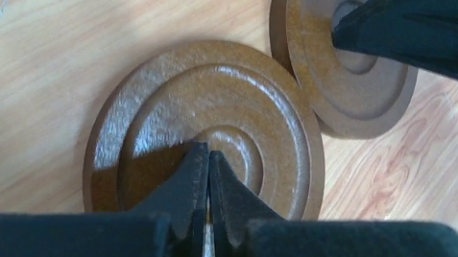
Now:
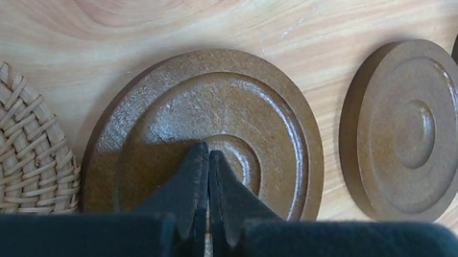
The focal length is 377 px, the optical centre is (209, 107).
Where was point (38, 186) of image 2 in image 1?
out of view
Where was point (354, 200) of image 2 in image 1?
out of view
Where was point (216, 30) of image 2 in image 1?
out of view
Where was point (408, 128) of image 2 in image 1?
hidden
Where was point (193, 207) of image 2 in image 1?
on the gripper
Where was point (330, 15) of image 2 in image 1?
[4, 67]
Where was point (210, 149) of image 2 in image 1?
moved
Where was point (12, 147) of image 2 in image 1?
out of view
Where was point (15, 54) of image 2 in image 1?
out of view
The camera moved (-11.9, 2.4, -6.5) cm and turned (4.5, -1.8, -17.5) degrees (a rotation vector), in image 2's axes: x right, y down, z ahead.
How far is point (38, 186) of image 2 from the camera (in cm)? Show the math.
In image 1: out of view, so can't triangulate
Depth: about 12.3 cm
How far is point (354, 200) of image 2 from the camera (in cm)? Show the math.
In image 1: out of view, so can't triangulate
Depth: about 20.4 cm
